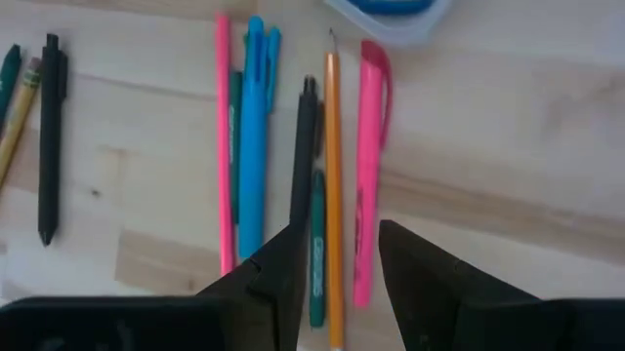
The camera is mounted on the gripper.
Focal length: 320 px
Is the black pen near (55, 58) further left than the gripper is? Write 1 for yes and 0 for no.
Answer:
1
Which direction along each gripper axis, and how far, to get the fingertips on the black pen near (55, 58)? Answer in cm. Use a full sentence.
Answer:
Using the gripper's own axes, the move from the fingertips to the black pen near (55, 58) is 18.3 cm left, 5.6 cm up and 12.9 cm forward.
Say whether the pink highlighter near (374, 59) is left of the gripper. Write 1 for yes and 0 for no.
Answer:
0
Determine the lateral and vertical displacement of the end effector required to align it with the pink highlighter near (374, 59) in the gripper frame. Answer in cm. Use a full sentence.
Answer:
In the gripper frame, pointing the fingers straight at the pink highlighter near (374, 59) calls for a shift of 2.0 cm right and 5.5 cm up.
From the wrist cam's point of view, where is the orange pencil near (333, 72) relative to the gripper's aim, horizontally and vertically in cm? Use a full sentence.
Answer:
The in-plane displacement between the gripper axis and the orange pencil near (333, 72) amounts to 0.0 cm left and 4.9 cm up.
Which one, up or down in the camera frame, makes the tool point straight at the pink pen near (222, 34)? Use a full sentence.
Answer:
Pointing the TCP at the pink pen near (222, 34) means moving it in the image up.
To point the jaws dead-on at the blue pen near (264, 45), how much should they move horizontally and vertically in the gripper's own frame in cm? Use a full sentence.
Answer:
The planar move that aligns the end effector with the blue pen near (264, 45) is 3.7 cm left and 6.2 cm up.
